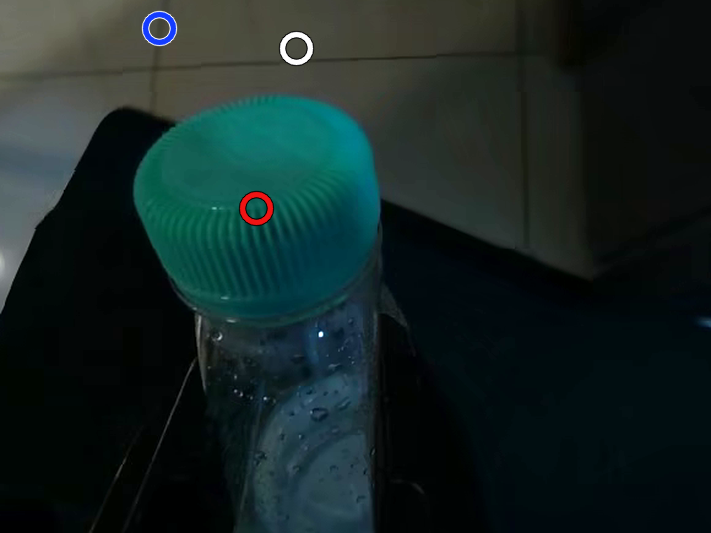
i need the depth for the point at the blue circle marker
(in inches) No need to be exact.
35 inches

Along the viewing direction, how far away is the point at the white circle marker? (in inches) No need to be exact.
33 inches

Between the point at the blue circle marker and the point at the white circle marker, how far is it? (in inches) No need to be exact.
11 inches

